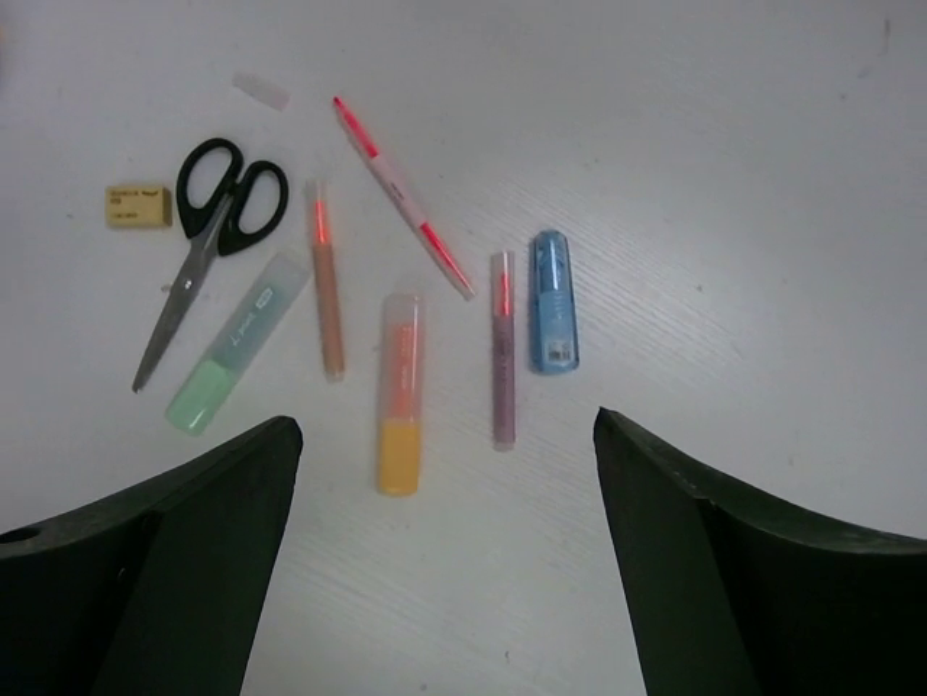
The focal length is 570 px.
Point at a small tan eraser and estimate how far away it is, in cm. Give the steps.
Position in the image: (133, 206)
Edge pixels: (106, 205), (171, 205)
Size in the image = 171 - 106 = 65 px
Physical size ~ 3.6 cm
Depth = focal length * physical size / size in the image = 570 * 3.6 / 65 = 31.6 cm
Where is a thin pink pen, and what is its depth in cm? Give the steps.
Position in the image: (378, 163)
Edge pixels: (335, 97), (469, 297)
Size in the image = sqrt((469 - 335)**2 + (297 - 97)**2) = 241 px
Physical size ~ 14.3 cm
Depth = focal length * physical size / size in the image = 570 * 14.3 / 241 = 33.8 cm
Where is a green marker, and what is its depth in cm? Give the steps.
Position in the image: (252, 322)
Edge pixels: (178, 429), (294, 262)
Size in the image = sqrt((294 - 178)**2 + (429 - 262)**2) = 203 px
Physical size ~ 11.8 cm
Depth = focal length * physical size / size in the image = 570 * 11.8 / 203 = 33.1 cm
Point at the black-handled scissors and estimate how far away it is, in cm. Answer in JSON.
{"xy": [213, 232], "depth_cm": 33.6}
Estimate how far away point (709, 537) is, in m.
0.079
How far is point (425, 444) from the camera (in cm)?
34.7
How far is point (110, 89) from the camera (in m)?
0.335
